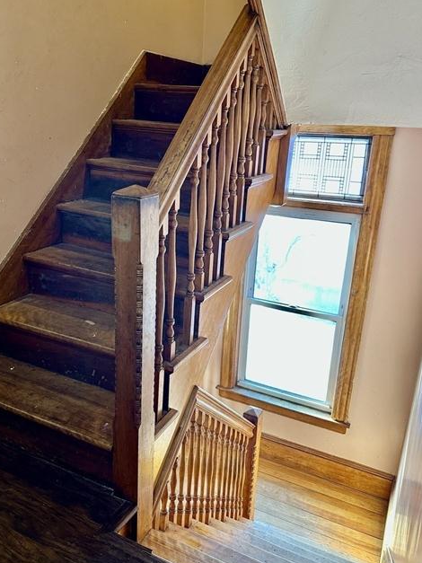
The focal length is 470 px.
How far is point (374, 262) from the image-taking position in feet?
11.4

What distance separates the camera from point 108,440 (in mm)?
1547

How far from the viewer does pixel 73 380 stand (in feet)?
6.16

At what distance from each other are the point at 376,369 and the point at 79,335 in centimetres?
258

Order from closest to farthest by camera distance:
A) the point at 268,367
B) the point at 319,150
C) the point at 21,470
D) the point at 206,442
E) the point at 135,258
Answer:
the point at 135,258 → the point at 21,470 → the point at 206,442 → the point at 319,150 → the point at 268,367

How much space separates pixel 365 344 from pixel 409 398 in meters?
0.49

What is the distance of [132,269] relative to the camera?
134 centimetres

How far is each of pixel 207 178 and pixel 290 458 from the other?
118 inches

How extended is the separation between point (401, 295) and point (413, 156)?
0.97 meters

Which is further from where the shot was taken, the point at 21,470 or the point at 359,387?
the point at 359,387

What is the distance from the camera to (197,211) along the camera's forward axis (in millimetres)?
1709

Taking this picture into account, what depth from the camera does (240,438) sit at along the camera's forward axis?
2.69 m

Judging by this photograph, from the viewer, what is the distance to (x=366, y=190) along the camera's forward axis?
338cm

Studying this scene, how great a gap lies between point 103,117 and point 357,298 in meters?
2.24

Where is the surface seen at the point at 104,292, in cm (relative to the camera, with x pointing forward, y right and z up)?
(204, -46, -5)

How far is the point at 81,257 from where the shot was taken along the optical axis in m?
2.15

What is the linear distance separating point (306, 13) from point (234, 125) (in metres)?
0.47

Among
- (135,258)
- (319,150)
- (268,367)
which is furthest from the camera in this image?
(268,367)

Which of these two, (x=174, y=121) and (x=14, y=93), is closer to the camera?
(x=14, y=93)

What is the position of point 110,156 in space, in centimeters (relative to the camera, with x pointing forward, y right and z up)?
(251, -54, 67)

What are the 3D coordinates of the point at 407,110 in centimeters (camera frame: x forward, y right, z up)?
(189, 78, 68)

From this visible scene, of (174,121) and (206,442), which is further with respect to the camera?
(174,121)

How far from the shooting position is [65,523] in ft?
4.72
